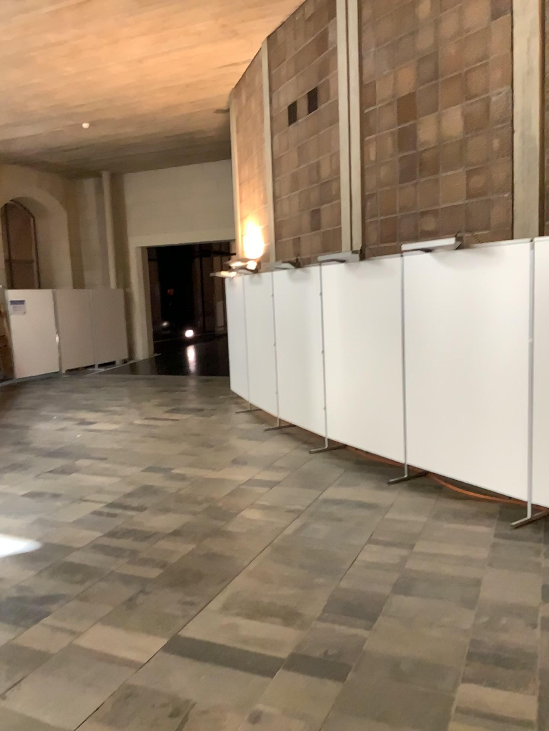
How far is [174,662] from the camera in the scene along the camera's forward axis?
2.80 metres

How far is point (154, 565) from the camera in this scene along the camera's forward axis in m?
3.76

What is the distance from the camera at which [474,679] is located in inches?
101

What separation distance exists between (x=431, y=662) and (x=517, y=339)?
232 cm

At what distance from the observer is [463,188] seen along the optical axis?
4895 mm

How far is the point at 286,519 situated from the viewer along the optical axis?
4.40 m

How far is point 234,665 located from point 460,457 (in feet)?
8.91

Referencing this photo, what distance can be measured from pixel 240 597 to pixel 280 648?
52 centimetres

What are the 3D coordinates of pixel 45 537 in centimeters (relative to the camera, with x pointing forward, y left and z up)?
(425, 159, -125)

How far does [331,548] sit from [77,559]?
1.62m

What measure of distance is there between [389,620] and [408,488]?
202 centimetres

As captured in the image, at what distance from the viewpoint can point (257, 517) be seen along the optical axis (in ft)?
14.7

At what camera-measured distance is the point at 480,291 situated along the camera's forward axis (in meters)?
4.48

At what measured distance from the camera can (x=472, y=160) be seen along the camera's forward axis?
4.82m

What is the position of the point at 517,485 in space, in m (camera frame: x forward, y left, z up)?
(4.32, -1.73, -0.91)

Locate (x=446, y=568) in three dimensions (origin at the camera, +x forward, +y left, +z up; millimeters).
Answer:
(3572, -1013, -1238)

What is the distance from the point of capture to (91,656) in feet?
9.37
